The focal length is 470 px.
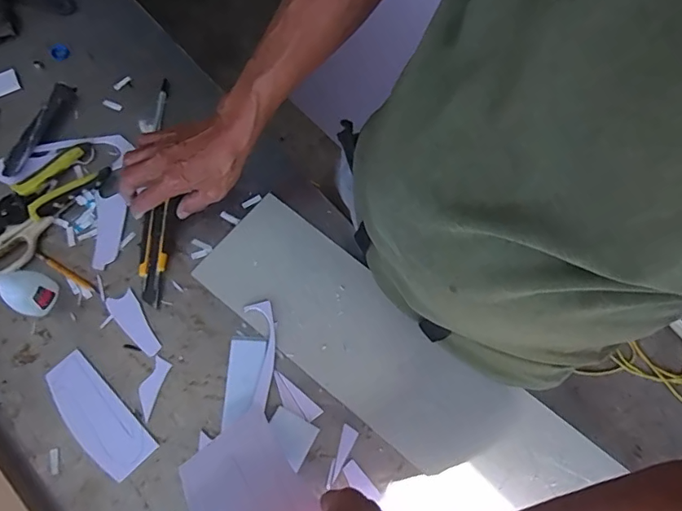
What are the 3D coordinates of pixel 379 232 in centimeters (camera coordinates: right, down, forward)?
(3.3, -2.0, 41.0)

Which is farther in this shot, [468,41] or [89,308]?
[89,308]

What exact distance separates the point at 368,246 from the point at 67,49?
0.51 m

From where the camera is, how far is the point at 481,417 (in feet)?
1.71

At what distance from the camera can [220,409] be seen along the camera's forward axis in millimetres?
506

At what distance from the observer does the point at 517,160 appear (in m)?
0.28

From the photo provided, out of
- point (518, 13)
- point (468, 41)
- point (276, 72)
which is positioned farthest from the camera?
point (276, 72)

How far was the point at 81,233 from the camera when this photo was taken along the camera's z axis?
559 millimetres

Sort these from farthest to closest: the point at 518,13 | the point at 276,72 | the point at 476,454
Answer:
the point at 476,454, the point at 276,72, the point at 518,13

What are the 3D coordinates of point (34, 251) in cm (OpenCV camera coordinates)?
(-35.5, -0.5, 54.2)

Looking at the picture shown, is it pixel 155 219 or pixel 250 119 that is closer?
pixel 250 119

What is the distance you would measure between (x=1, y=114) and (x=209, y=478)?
0.53 meters

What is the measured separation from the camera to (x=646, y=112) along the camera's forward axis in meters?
0.21

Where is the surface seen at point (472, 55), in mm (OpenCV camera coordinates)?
(80, -122, 292)

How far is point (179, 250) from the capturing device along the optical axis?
21.97 inches

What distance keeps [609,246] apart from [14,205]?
60.7 cm

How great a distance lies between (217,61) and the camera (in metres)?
1.76

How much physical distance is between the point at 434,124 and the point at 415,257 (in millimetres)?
101

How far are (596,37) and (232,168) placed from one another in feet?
1.18

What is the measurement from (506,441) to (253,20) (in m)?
1.73

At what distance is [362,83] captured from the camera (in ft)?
3.56

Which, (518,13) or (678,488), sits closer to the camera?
(518,13)

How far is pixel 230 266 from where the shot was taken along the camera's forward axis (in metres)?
0.56
